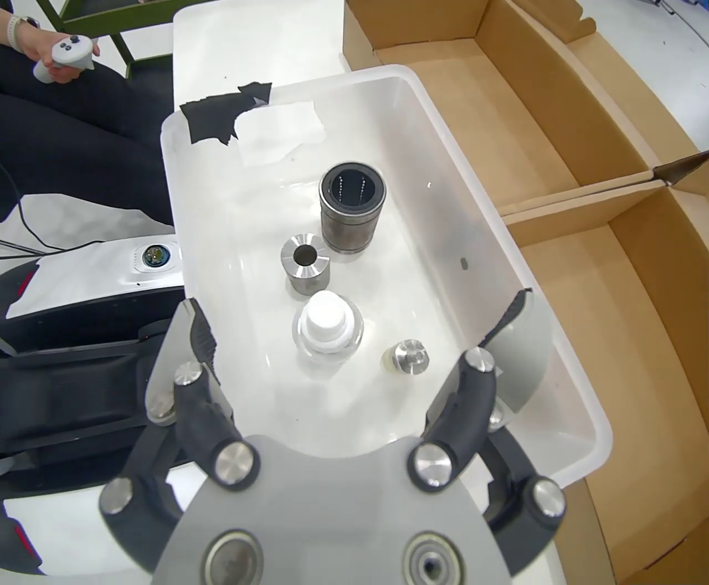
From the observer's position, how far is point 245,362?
22.4 centimetres

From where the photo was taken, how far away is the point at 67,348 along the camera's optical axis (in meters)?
0.539

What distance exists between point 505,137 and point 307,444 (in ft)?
1.286

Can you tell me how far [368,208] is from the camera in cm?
19.6

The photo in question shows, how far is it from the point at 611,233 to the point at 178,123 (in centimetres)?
42.9

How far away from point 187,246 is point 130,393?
20.77 inches

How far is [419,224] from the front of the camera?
254 millimetres

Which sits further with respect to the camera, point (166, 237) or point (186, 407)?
point (166, 237)

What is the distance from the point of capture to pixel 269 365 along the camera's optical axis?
0.225m

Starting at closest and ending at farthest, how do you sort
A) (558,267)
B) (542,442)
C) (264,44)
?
(542,442) → (558,267) → (264,44)

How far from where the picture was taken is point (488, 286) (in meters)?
0.183

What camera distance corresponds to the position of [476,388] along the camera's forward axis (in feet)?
0.249

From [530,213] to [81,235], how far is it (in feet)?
4.259

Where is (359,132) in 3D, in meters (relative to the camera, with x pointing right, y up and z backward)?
(0.011, 0.142, -0.249)

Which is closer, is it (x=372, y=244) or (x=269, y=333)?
(x=269, y=333)

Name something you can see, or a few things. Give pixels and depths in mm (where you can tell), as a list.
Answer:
- small metal stud [407,357]: 183 mm
- steel bushing [306,270]: 202 mm
- clear bin [487,232]

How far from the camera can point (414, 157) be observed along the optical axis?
8.92 inches

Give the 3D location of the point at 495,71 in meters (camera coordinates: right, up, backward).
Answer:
(0.205, 0.292, -0.346)
